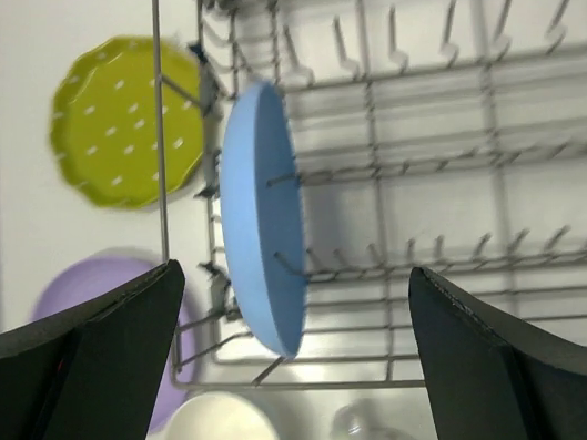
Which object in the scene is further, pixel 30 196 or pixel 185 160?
pixel 30 196

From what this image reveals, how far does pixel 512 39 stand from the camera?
41.6 centimetres

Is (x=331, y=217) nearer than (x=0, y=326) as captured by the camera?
Yes

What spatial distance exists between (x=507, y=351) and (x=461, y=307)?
0.03 m

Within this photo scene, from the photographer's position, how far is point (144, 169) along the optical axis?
493 mm

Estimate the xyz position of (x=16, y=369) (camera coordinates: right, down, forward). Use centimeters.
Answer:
(-4.4, 2.4, 7.0)

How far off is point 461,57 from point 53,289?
1.690 ft

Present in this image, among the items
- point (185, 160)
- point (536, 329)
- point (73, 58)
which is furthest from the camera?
point (73, 58)

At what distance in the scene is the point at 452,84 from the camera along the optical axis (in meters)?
0.43

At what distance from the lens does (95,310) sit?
4.03 inches

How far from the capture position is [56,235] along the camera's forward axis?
52.0 cm

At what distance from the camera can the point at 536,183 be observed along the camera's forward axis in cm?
40.6

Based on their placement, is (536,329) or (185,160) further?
(185,160)

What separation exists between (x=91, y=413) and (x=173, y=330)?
0.05 metres

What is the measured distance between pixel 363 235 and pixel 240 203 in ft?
0.75

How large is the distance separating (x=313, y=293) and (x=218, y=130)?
20.6 centimetres

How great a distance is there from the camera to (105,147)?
0.51 metres

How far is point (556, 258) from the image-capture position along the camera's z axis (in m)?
0.40

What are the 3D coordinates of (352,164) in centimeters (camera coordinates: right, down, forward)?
(6.0, -5.7, 44.4)

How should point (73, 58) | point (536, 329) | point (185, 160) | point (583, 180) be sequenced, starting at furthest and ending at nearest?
point (73, 58), point (185, 160), point (583, 180), point (536, 329)

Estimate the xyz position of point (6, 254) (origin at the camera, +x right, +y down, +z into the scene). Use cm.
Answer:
(-34.7, 4.2, 53.3)

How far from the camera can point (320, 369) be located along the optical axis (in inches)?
17.55

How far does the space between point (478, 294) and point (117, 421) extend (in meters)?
0.38
